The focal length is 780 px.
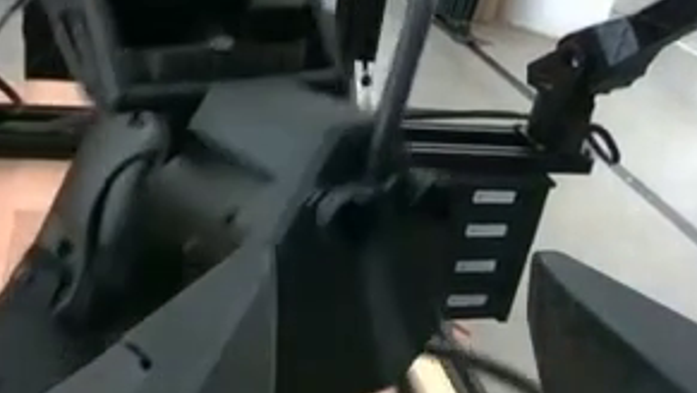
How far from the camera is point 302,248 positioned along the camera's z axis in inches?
7.16

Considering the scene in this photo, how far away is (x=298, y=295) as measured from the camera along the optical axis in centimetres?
18.6

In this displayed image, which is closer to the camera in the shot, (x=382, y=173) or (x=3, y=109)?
(x=382, y=173)

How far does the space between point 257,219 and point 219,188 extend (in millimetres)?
20

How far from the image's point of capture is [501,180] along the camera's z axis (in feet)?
2.591

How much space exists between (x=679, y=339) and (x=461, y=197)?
2.317ft

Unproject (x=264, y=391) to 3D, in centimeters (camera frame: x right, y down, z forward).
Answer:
(-1.0, 2.3, 9.4)

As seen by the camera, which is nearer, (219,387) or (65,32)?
(219,387)

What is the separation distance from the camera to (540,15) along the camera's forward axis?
13.914ft

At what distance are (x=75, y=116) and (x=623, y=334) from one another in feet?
2.203

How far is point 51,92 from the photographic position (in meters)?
0.763

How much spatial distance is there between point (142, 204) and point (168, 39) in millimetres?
49

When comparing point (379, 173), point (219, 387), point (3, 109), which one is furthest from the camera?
point (3, 109)

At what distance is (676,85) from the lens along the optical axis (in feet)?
13.403

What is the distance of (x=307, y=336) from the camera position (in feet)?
0.626

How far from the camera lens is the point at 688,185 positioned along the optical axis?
2.956m

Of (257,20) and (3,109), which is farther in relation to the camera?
(3,109)

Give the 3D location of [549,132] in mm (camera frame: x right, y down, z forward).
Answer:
(208, -67, 805)

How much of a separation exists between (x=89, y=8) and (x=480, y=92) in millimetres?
3197

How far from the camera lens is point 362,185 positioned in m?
0.188

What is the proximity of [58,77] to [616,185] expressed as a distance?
232.5cm

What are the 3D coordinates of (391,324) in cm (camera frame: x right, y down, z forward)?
(1.1, 3.2, 20.1)

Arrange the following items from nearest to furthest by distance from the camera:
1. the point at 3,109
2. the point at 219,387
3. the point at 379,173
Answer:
the point at 219,387
the point at 379,173
the point at 3,109
